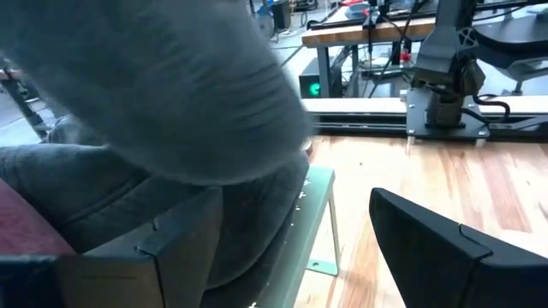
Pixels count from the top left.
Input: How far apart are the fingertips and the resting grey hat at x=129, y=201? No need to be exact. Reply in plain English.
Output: The separation between the fingertips and the resting grey hat at x=129, y=201 measures 9 cm.
